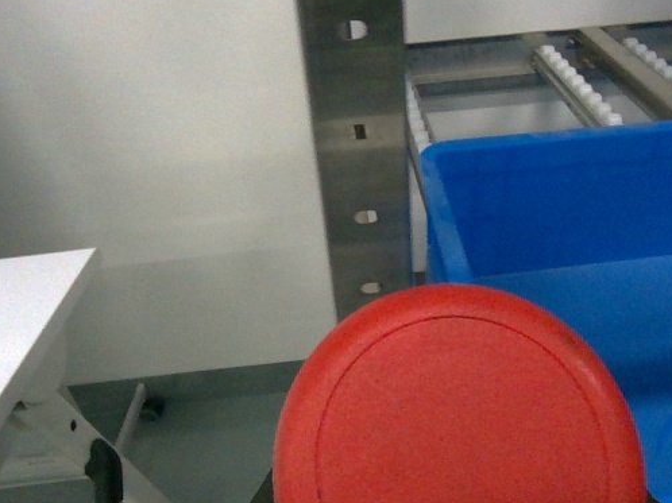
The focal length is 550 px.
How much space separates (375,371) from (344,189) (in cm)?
22.3

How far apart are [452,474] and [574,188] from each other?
476 mm

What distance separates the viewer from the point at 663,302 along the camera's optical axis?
0.502 metres

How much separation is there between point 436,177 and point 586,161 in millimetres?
148

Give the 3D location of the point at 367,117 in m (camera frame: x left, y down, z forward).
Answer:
(-0.015, -0.063, 0.256)

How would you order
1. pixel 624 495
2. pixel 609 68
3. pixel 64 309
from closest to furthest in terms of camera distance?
pixel 624 495
pixel 64 309
pixel 609 68

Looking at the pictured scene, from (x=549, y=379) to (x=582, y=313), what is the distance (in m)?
0.493

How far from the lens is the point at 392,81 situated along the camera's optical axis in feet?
0.806

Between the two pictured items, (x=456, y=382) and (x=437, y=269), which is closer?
(x=456, y=382)

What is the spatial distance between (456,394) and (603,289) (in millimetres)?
523

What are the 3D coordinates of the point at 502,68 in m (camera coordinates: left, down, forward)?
(-0.326, -0.362, 1.044)

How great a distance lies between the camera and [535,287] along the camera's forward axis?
1.729ft

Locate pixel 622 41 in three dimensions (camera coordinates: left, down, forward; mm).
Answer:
(-562, -416, 1026)

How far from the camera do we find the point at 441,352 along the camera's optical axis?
63 millimetres

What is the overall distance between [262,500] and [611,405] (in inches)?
1.71

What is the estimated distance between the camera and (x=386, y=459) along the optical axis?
6.0cm

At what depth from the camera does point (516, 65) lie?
1044 millimetres

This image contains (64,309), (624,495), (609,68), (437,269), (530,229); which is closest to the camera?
(624,495)

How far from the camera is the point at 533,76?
103.2 cm

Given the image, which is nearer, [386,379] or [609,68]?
[386,379]

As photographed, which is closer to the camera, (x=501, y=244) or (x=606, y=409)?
(x=606, y=409)

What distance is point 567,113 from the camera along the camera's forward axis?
1.072m

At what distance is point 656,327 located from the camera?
0.485 meters
